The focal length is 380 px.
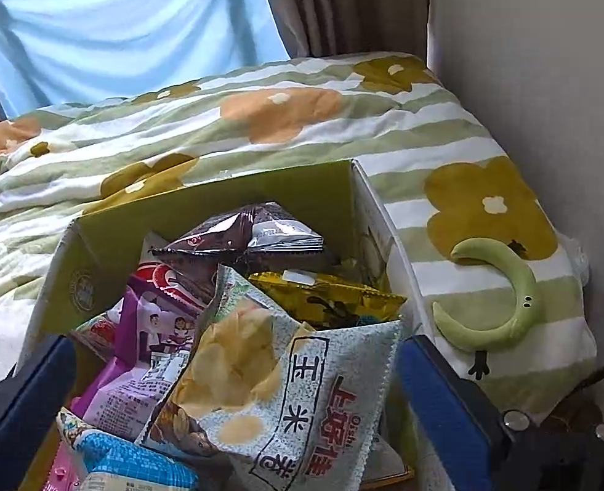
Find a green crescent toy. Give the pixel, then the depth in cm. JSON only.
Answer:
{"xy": [524, 316], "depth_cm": 47.3}

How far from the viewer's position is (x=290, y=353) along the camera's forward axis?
16.2cm

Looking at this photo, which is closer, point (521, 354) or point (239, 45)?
point (521, 354)

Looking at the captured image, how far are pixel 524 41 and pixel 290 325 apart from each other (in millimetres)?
912

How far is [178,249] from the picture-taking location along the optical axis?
9.83 inches

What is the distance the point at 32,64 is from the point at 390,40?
144.0 centimetres

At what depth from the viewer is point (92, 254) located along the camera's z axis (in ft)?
0.987

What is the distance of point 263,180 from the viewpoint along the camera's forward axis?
11.81 inches

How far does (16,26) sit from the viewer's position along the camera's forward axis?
0.999 metres

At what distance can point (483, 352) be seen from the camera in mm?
474

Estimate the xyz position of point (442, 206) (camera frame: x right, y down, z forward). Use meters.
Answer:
(0.257, -0.067, 0.650)

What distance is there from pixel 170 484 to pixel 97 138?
41.21 inches

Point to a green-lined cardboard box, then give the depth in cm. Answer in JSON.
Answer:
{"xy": [112, 236], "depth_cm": 30.1}

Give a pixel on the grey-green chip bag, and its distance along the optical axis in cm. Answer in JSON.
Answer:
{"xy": [290, 403], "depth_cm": 15.1}

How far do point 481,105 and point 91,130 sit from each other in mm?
1180

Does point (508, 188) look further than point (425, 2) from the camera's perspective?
No

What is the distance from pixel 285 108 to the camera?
863 millimetres

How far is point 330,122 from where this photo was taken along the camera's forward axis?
84.6cm

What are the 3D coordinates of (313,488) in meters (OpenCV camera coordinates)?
(0.009, 0.104, 0.139)

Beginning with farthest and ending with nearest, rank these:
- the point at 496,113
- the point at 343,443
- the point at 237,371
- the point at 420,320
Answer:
the point at 496,113, the point at 420,320, the point at 237,371, the point at 343,443
